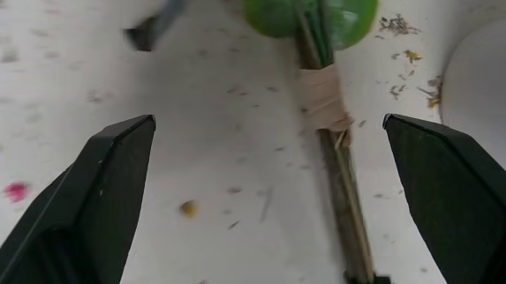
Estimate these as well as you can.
At full length, the tape wrap at x=324, y=96 measures close to twenty-three millimetres.
The tape wrap at x=324, y=96 has a width of thirteen millimetres.
In camera coordinates, the tape wrap at x=324, y=96 has a depth of one hundred twenty-four millimetres.
